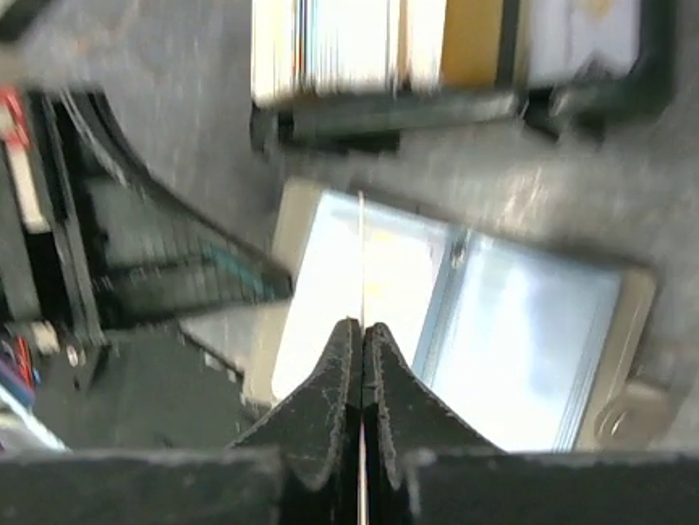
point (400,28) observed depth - 222mm
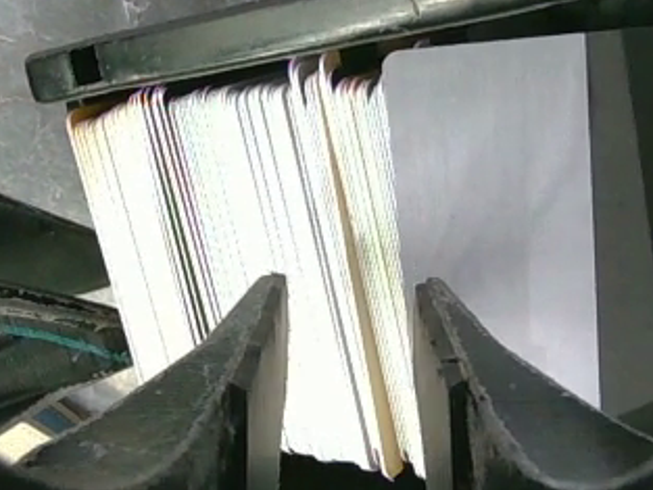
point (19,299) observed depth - 198mm
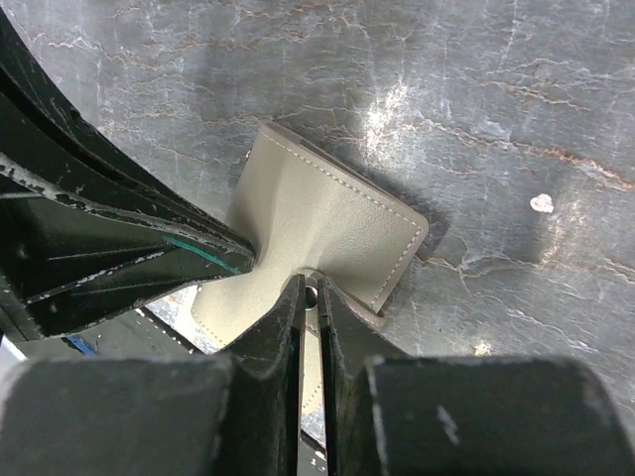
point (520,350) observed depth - 143mm
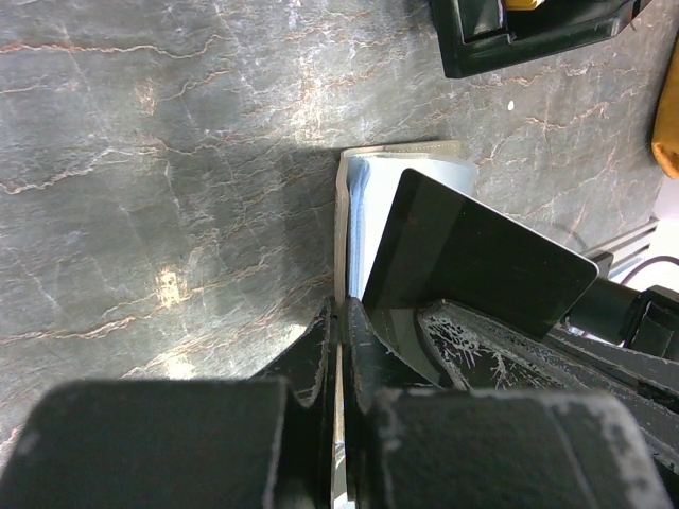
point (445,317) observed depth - 122mm
